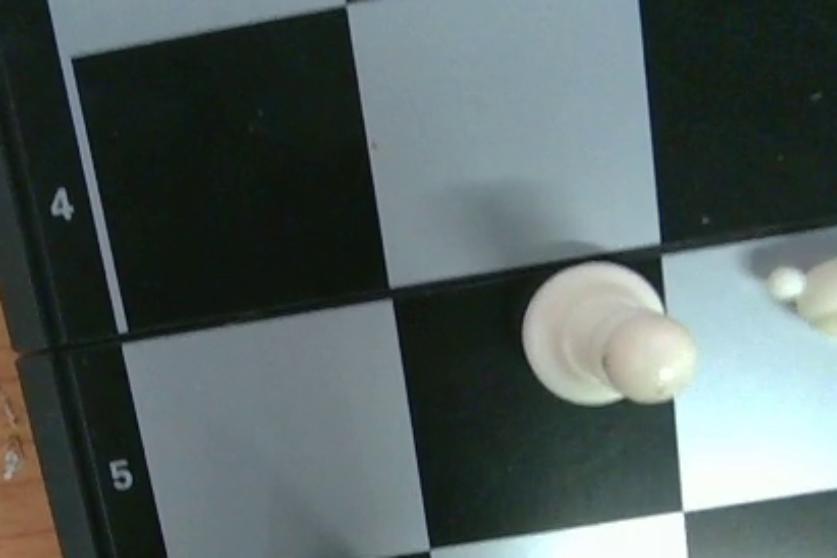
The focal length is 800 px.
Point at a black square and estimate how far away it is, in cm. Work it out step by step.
Position in the image: (227, 135)
Endpoints: (208, 33), (258, 309)
Span in pixels = √((258 - 208)² + (309 - 33)²) = 280 px
Actual span ≈ 3.1 cm
Depth = focal length · actual span / span in pixels = 800 · 3.1 / 280 = 8.9 cm
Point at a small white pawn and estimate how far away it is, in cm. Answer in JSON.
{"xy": [603, 343], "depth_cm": 8.0}
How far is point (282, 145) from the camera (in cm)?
9.1
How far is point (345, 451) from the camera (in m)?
0.10
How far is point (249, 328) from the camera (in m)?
0.10
